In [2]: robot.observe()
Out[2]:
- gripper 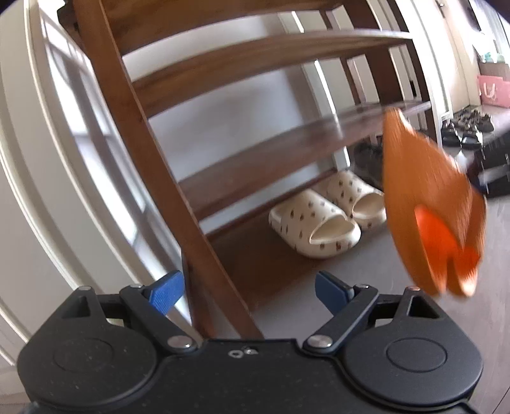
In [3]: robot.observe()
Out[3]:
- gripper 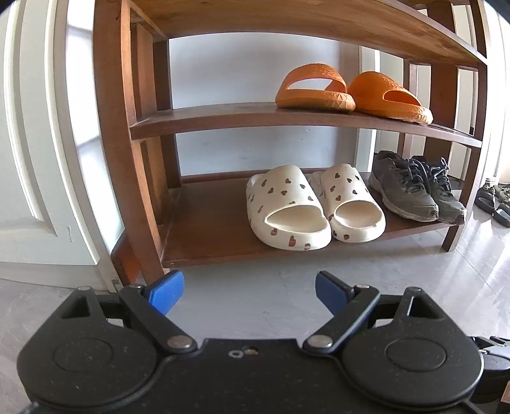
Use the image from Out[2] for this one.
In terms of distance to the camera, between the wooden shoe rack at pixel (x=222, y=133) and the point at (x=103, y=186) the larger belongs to the wooden shoe rack at pixel (x=222, y=133).
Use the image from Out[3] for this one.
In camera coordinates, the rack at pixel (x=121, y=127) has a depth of 227 mm.
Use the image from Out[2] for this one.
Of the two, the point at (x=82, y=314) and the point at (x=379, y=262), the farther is the point at (x=379, y=262).
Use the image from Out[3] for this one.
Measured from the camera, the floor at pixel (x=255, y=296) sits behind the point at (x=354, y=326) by 330 mm.
